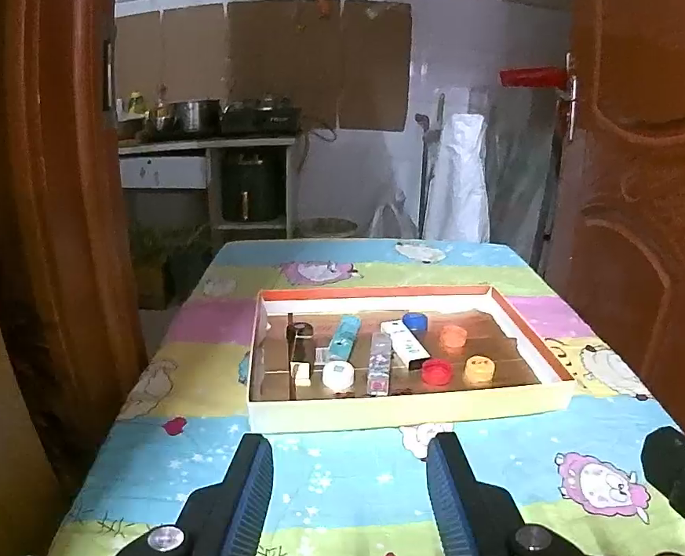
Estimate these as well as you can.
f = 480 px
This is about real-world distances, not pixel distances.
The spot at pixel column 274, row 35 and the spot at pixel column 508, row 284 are 1.95 m apart.
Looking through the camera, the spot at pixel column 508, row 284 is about 0.71 m away.
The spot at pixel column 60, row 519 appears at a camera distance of 0.30 m.
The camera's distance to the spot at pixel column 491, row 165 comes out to 1.95 m.
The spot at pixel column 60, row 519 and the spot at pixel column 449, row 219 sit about 1.61 m from each other.
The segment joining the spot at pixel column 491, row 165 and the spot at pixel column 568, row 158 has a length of 0.74 m.
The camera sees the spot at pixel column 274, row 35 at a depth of 2.13 m.
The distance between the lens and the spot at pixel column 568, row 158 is 1.23 m.
